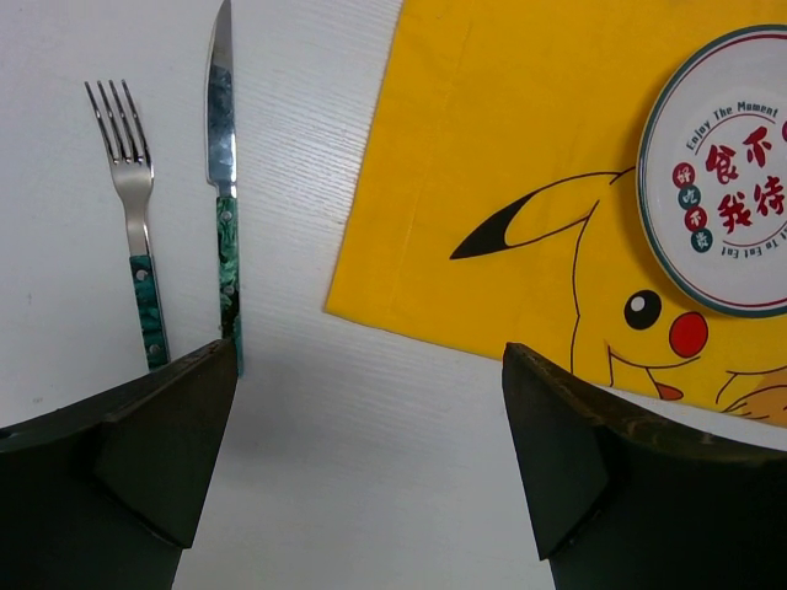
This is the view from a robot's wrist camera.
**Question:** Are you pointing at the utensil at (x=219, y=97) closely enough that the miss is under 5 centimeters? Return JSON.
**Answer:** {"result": false}

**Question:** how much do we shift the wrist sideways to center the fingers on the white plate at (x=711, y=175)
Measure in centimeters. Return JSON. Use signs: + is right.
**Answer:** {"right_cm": 24.0}

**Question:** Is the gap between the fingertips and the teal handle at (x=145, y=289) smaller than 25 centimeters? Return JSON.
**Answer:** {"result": true}

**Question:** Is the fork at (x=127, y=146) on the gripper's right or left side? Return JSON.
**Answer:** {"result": "left"}

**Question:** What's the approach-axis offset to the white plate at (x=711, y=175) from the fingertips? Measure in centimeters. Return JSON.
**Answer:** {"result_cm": 20.8}

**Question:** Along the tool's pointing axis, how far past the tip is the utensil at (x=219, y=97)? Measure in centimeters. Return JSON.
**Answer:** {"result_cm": 19.9}

